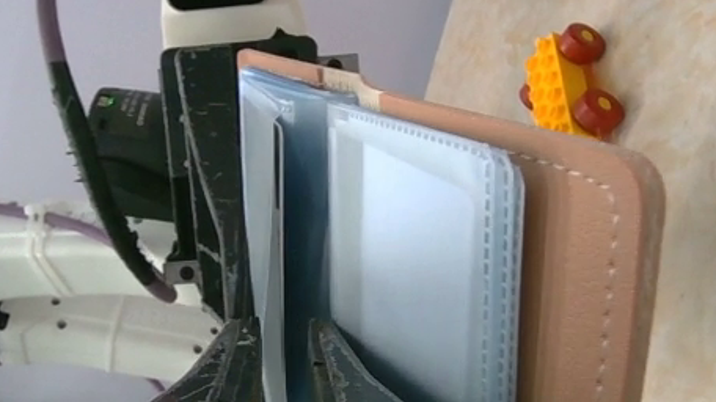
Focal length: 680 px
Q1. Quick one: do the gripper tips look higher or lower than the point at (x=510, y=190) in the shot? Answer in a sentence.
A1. In the shot, the gripper tips appear lower than the point at (x=510, y=190).

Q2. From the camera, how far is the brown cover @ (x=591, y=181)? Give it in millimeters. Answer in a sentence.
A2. The brown cover @ (x=591, y=181) appears at a camera distance of 85 millimeters.

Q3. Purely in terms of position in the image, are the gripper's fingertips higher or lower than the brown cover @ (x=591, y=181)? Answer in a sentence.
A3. In the image, the gripper's fingertips appear lower than the brown cover @ (x=591, y=181).

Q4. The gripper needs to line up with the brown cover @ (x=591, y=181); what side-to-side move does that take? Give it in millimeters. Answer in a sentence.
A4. With respect to the gripper tips, the lateral displacement of the brown cover @ (x=591, y=181) is 41 millimeters right.

